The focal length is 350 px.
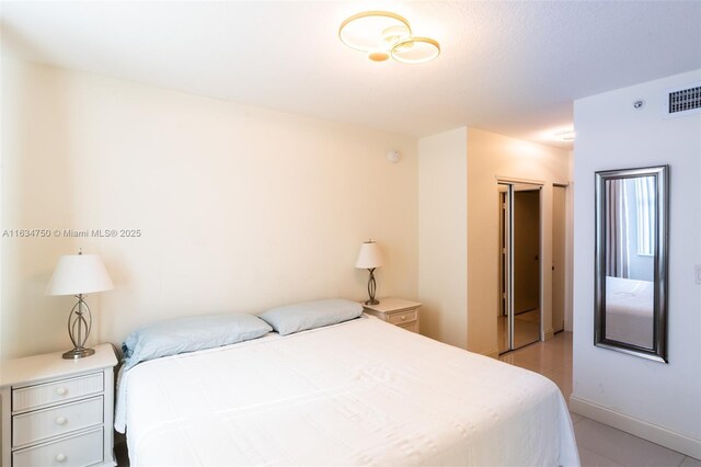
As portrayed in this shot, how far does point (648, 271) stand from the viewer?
252 centimetres

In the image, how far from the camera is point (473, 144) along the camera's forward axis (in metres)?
3.72

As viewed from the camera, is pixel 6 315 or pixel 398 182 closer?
pixel 6 315

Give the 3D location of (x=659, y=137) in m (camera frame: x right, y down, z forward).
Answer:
(2.18, -0.67, 2.47)

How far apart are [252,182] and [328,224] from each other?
860 mm

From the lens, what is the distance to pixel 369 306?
3.54 m

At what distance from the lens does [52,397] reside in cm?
195

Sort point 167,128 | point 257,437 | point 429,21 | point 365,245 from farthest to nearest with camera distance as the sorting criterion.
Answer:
point 365,245
point 167,128
point 429,21
point 257,437

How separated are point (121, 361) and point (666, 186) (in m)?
3.96

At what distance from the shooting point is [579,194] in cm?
290

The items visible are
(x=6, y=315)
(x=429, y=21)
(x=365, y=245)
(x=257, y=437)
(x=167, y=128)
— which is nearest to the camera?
(x=257, y=437)

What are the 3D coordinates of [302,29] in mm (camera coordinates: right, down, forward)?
(-250, -1073, 1842)

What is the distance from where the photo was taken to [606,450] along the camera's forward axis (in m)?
2.42

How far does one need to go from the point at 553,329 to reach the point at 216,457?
4937 millimetres

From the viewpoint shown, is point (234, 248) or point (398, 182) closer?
point (234, 248)

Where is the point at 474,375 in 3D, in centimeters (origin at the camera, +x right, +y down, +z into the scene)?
(69, 79, 196)

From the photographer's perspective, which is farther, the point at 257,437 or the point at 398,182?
the point at 398,182

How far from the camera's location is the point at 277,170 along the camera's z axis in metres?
3.17

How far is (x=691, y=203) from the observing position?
92.2 inches

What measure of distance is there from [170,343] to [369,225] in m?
2.22

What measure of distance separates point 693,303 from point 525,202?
2643 millimetres

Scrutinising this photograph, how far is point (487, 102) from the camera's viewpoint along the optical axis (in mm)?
2949

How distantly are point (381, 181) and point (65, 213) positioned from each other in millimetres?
2783
